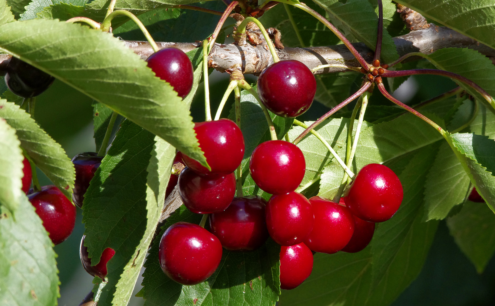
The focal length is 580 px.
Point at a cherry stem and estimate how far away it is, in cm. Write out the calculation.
Location: (332, 111)
Opposite edges: (293, 142), (370, 82)
Size in pixels = √((370 - 293)² + (142 - 82)²) = 98 px
Actual size ≈ 3.6 cm
Distance = focal length · actual size / size in pixels = 580 · 3.6 / 98 = 21.3 cm
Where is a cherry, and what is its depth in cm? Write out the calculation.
Location: (189, 253)
Opposite edges: (161, 237), (216, 269)
Size in pixels = √((216 - 161)² + (269 - 237)²) = 64 px
Actual size ≈ 2.1 cm
Distance = focal length · actual size / size in pixels = 580 · 2.1 / 64 = 19.0 cm
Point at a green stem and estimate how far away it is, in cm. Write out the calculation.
Location: (265, 35)
Opposite edges: (244, 19), (279, 61)
Size in pixels = √((279 - 244)² + (61 - 19)²) = 55 px
Actual size ≈ 2.0 cm
Distance = focal length · actual size / size in pixels = 580 · 2.0 / 55 = 21.1 cm
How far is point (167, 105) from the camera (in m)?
0.160
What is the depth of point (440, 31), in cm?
27.9
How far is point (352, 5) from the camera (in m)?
0.239
